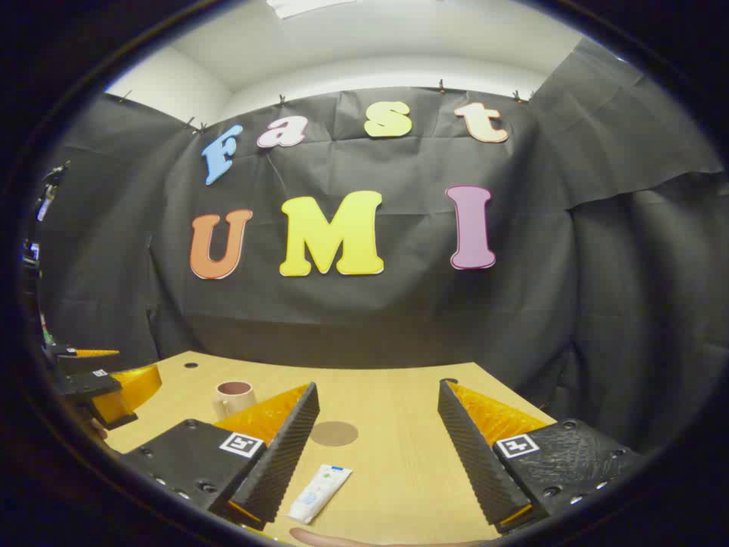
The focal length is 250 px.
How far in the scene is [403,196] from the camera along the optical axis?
0.789 m

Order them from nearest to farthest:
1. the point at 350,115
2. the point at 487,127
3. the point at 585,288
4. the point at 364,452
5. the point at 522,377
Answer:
1. the point at 364,452
2. the point at 585,288
3. the point at 522,377
4. the point at 487,127
5. the point at 350,115

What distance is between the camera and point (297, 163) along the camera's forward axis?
0.863 meters

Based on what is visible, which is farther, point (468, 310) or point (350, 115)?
point (350, 115)

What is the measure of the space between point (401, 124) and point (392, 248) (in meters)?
0.630

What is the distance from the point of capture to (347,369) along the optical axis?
0.776m

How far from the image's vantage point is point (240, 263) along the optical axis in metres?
0.847

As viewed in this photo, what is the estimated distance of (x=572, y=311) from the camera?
624mm

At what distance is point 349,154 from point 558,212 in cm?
84.9

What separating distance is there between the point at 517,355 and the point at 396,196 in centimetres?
76.6

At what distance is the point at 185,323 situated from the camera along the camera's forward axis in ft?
2.697

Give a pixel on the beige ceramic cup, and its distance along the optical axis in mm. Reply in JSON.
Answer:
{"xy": [234, 397], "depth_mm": 348}

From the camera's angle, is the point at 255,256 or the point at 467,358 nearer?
the point at 467,358

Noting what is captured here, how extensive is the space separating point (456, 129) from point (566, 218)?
1.989 ft

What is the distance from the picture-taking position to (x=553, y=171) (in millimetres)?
673

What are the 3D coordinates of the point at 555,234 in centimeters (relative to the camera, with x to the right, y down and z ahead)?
(67.9, -16.8, 66.3)

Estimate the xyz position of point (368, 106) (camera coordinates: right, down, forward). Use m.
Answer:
(-0.002, -0.872, 0.868)

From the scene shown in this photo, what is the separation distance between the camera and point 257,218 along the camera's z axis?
2.857 feet
